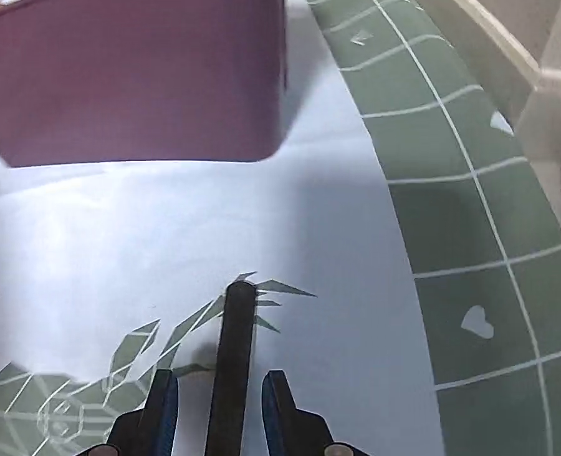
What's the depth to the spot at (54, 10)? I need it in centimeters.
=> Around 11.3 centimeters.
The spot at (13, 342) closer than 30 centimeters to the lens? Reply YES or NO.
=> YES.
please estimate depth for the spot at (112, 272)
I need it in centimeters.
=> Around 16.0 centimeters.
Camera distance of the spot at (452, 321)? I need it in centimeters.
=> Around 14.4 centimeters.
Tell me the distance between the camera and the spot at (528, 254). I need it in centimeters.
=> Around 15.2 centimeters.
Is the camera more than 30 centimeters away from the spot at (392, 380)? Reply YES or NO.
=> NO.
